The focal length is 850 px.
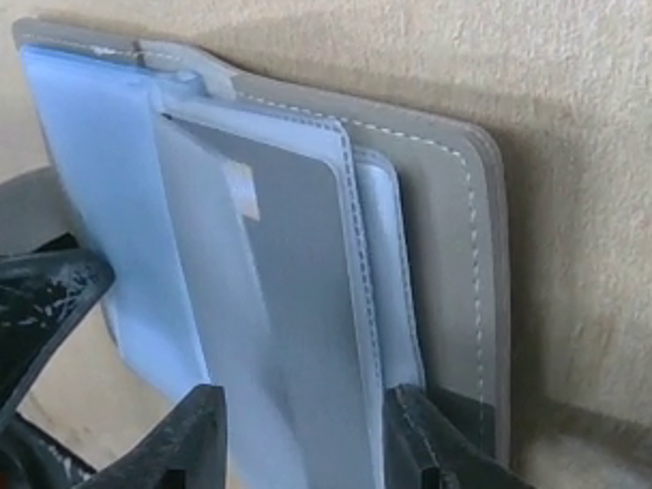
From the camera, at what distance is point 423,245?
0.134 metres

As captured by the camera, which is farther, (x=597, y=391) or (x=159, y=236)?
(x=159, y=236)

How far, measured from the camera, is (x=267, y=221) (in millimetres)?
161

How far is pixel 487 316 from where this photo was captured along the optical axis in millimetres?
129

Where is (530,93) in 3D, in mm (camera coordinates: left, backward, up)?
(-28, -120, 21)

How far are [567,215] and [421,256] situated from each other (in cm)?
2.4

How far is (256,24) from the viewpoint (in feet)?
0.519

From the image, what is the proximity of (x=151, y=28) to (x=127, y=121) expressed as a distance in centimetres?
2.1

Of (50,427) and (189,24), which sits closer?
(189,24)

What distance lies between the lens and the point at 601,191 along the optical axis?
4.61 inches

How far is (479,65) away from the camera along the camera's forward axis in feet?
0.409

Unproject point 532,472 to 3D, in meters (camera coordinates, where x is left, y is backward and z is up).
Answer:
(-0.037, -0.149, -0.041)

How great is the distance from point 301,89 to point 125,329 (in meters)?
0.116

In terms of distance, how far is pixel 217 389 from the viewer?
0.142 meters

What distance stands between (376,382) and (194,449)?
4.9 cm

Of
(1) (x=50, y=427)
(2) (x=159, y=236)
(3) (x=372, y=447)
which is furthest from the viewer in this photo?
(1) (x=50, y=427)

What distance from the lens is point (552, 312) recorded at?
0.433 feet

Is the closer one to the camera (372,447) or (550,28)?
(550,28)

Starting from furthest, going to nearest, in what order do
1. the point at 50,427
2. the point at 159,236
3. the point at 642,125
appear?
the point at 50,427
the point at 159,236
the point at 642,125

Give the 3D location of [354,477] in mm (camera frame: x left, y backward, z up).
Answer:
(-6, -173, -49)

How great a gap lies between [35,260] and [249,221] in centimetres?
8.3

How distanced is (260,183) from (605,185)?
65mm

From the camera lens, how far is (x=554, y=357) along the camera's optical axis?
0.135 m
